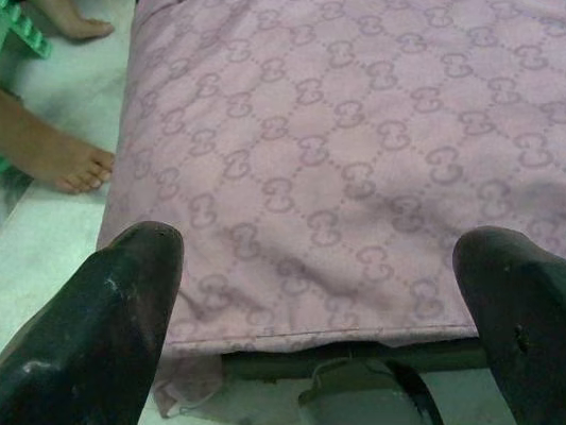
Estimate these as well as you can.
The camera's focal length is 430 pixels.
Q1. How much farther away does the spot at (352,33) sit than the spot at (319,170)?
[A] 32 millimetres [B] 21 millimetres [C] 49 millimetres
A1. A

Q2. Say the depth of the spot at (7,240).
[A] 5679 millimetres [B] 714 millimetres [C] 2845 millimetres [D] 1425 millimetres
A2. B

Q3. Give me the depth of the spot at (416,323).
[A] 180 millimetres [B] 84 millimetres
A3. A

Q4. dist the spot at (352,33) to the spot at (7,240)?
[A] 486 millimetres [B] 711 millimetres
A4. B

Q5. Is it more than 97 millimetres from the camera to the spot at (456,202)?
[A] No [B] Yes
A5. B

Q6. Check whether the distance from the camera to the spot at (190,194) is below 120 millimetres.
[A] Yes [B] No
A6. B

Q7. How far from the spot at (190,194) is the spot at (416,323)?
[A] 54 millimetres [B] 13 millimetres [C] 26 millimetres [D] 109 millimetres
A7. D

